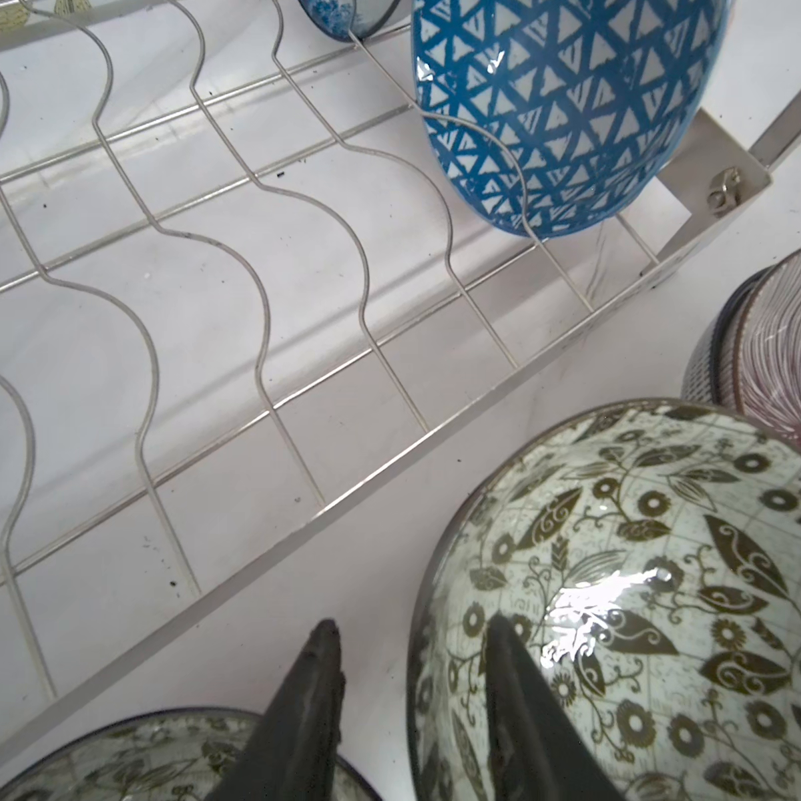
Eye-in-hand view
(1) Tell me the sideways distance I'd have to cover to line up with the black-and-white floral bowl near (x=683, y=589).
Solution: 8.4 centimeters to the right
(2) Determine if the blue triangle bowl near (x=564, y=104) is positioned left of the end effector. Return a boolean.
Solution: False
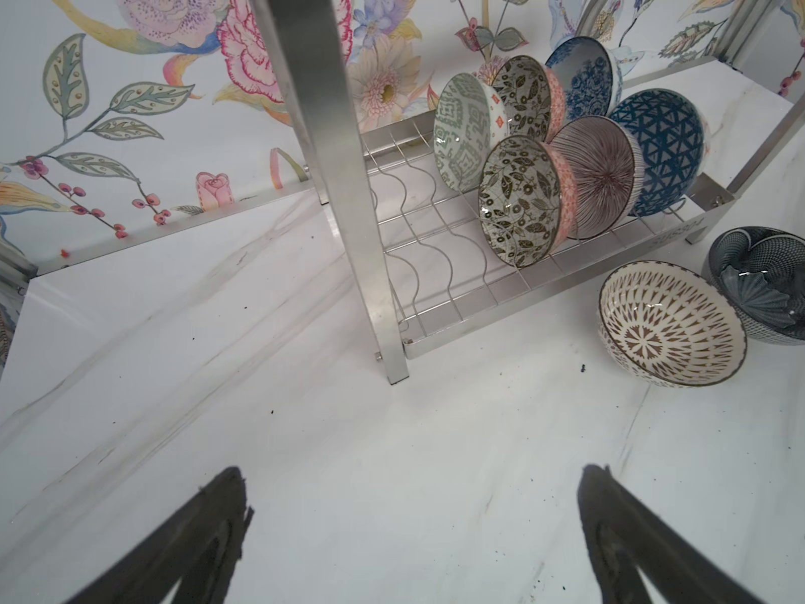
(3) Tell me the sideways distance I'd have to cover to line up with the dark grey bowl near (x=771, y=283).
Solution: 36.5 centimeters to the right
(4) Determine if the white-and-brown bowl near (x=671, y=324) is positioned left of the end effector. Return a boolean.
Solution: False
